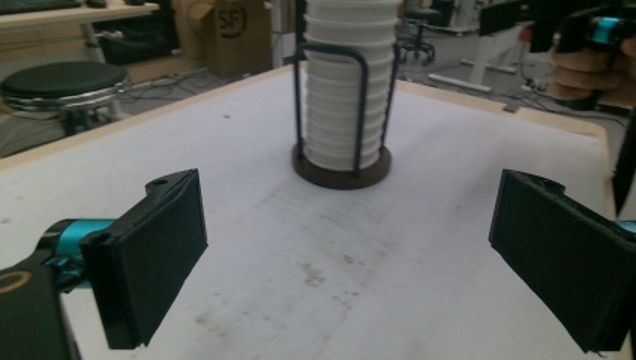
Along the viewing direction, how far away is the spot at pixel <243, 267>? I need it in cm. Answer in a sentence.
Measured from the camera, the spot at pixel <243, 267> is 23.2 cm away.
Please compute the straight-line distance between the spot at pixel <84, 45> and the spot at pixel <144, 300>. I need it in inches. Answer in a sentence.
The real-world distance between the spot at pixel <84, 45> and the spot at pixel <144, 300> is approximately 79.9 in.
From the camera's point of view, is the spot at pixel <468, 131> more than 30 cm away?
yep
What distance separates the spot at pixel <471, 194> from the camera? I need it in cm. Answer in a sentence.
The z-distance from the camera to the spot at pixel <471, 194> is 31.5 cm.
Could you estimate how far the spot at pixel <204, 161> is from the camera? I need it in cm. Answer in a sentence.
The spot at pixel <204, 161> appears at a camera distance of 35.1 cm.
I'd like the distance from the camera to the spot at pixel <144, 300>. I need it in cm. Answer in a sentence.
The distance from the camera to the spot at pixel <144, 300> is 6.6 cm.
